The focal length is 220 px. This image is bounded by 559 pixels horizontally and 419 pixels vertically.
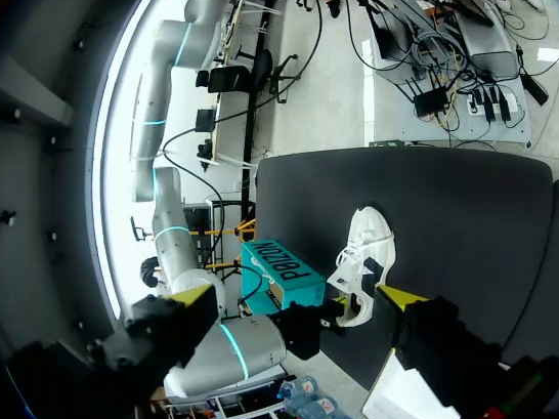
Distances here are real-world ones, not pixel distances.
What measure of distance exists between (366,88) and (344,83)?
0.273 meters

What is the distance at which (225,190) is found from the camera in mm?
3353

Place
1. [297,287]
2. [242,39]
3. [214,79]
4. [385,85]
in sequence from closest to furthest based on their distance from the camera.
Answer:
1. [297,287]
2. [385,85]
3. [214,79]
4. [242,39]

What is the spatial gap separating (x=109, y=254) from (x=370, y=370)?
3733 mm

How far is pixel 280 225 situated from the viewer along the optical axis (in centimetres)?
94.3

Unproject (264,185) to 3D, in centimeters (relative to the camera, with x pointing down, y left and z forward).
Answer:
(-12.0, 7.6, 109.3)

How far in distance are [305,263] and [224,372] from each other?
22.02 inches

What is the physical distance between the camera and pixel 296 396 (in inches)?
70.57

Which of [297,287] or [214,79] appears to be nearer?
[297,287]

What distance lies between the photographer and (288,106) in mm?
2408

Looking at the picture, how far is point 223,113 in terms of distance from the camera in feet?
10.251

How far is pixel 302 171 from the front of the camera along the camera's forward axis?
774 millimetres

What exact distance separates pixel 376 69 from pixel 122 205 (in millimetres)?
3454

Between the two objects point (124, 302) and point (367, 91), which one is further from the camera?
point (124, 302)

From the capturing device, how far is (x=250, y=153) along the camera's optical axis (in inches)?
136.97

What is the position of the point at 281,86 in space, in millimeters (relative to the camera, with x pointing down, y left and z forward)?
(-1587, -2, 2469)

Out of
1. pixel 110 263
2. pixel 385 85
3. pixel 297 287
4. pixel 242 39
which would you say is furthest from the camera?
pixel 242 39

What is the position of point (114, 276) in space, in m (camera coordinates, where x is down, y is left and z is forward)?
(1.087, 2.792, 2.698)

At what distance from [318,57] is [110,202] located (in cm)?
340.6

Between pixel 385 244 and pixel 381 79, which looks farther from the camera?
pixel 381 79

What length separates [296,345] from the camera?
0.311 metres

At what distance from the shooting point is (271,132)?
2822 mm

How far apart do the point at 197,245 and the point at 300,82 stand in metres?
2.546
